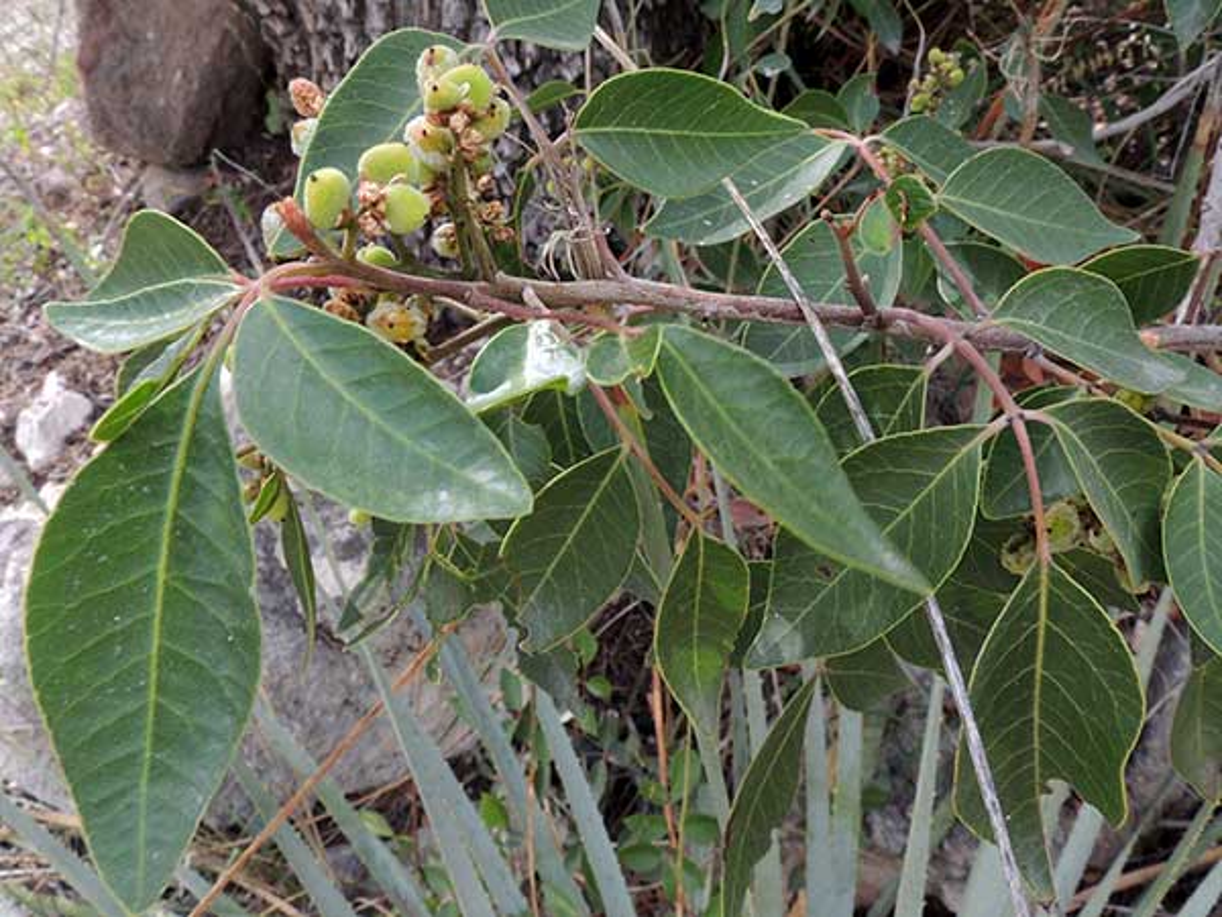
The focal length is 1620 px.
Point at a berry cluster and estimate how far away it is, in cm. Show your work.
Pixel: (412, 186)
Endpoints: (357, 320), (463, 62)
Span in pixels = sqrt((463 - 357)^2 + (320 - 62)^2) = 279 px
Real span: about 4.0 cm
Distance from the camera = focal length * real span / span in pixels = 1620 * 4.0 / 279 = 23.2 cm
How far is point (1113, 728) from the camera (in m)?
0.24
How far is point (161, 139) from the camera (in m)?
0.85
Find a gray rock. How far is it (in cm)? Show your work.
Pixel: (49, 422)
Endpoints: (27, 461), (70, 390)
Span in pixels = sqrt((70 - 27)^2 + (461 - 390)^2) = 83 px
Real span: about 3.9 cm
Distance from the camera = focal length * real span / span in pixels = 1620 * 3.9 / 83 = 76.1 cm
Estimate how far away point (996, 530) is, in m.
0.29
